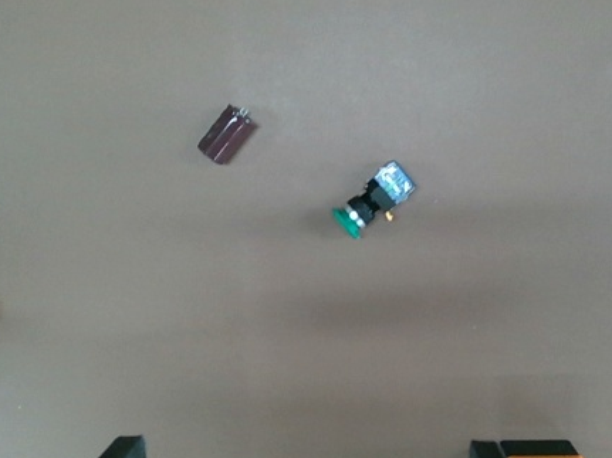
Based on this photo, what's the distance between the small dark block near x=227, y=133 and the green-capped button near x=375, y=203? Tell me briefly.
Close to 0.152 m.
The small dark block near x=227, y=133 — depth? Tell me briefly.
0.522 m or so.
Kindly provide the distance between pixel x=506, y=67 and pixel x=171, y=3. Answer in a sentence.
It's about 0.319 m.
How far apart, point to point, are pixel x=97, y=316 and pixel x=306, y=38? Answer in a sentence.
I get 0.356 m.
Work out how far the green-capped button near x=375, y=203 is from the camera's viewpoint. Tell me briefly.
Roughly 0.516 m from the viewpoint.
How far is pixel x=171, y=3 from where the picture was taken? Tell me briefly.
Maybe 0.533 m.
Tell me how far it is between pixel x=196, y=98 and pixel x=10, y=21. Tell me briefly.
~0.191 m
